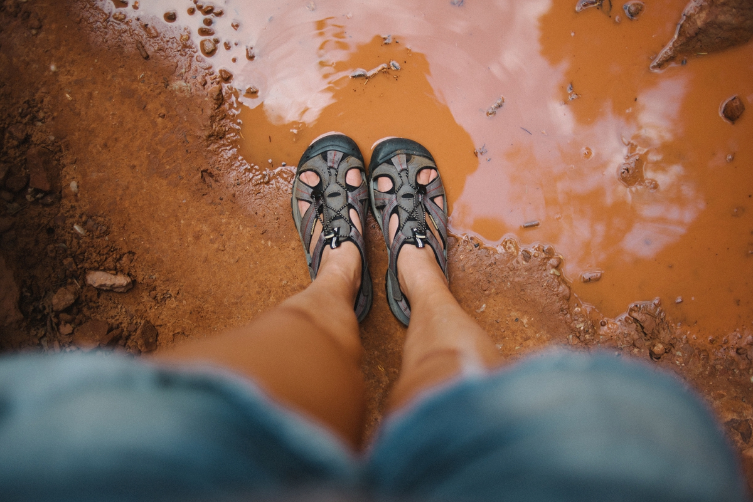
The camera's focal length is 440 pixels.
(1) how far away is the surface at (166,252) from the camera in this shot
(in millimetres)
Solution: It's roughly 598 millimetres from the lens.
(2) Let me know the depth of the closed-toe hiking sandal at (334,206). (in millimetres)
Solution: Close to 640 millimetres.
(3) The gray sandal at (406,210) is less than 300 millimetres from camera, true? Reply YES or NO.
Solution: NO.
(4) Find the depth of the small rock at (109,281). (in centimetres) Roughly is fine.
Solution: Around 58 centimetres.
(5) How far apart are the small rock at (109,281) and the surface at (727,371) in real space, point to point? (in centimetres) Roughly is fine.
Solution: I'd say 82 centimetres.
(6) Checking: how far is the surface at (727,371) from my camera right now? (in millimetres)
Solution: Somewhere near 591 millimetres.
